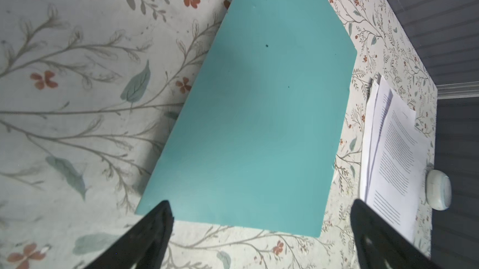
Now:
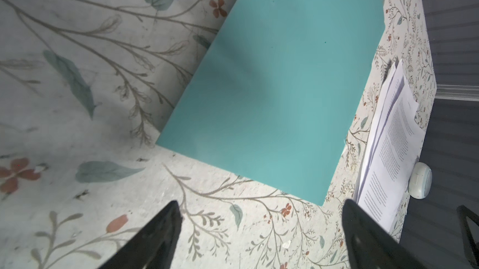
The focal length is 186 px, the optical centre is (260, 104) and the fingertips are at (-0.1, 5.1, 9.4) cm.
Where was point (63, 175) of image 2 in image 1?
[63, 251]
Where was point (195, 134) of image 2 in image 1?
[173, 192]
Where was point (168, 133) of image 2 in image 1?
[148, 197]
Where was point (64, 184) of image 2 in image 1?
[64, 258]
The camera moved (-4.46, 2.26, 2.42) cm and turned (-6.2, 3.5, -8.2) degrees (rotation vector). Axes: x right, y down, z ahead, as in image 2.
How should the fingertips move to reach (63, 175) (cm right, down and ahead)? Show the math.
In image 1: (63, 251)
Lens distortion: small
Corrected for the turn = (63, 251) rotated by (6.2, -3.5, 8.2) degrees = (34, 200)
Disparity in x = 34 - 63 = -29 px
Pixels from centre = 34 - 260 = -226 px
Depth = (focal length · move right - pixels from centre · move ahead) / disparity = (186 · (-4.46) - (-226) · 2.42) / (-29) = (-829.56 - (-546.92)) / (-29) = -282.64 / (-29) = 9.7 cm
Right of the camera ≈ -10.3 cm
Down from the camera ≈ 3.5 cm
Offset = (right, down, depth) - fingertips = (-10.3, 3.5, 9.7) - (-0.1, 5.1, 9.4) = (-10.2, -1.6, 0.3) cm
If I closed now, would that point be between the fingertips? no
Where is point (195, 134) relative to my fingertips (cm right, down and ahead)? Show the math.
In image 1: (173, 192)
Lens distortion: small
Corrected for the turn = (173, 192) rotated by (6.2, -3.5, 8.2) degrees = (152, 157)
Disparity in x = 152 - 195 = -43 px
Pixels from centre = 152 - 260 = -108 px
Depth = (focal length · move right - pixels from centre · move ahead) / disparity = (186 · (-4.46) - (-108) · 2.42) / (-43) = (-829.56 - (-261.36)) / (-43) = -568.2 / (-43) = 13.2 cm
Right of the camera = (x - centre x) · depth / focal length = (195 - 260) · 13.2 / 186 = -4.6 cm
Down from the camera = (y - centre y) · depth / focal length = (134 - 104) · 13.2 / 186 = 2.1 cm
Offset = (right, down, depth) - fingertips = (-4.6, 2.1, 13.2) - (-0.1, 5.1, 9.4) = (-4.5, -3.0, 3.8) cm
If I closed now, would that point be between the fingertips? no
